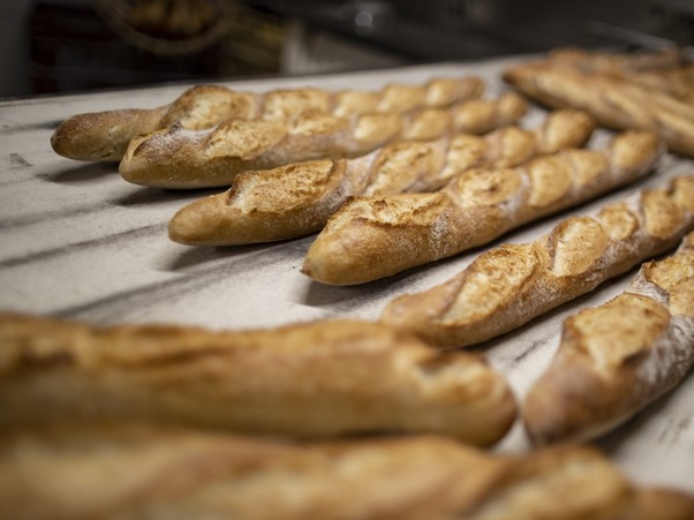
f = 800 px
Distance of the surface at [273, 495] relative to the brown loaf at [244, 105]? (Unit: inches)
~20.9 inches.
distance from camera to the brown loaf at [244, 105]? (Unit: inches)
~32.8 inches.
Let me know the depth of the surface at [273, 495]. (Unit: inches)
~16.7 inches.
Could you estimate how far the surface at [451, 217] is from the camera? (Unit: inches)
~28.3 inches.
Answer this for the image: the surface at [53, 262] closer to the camera than the surface at [409, 420]? Return a boolean.
False
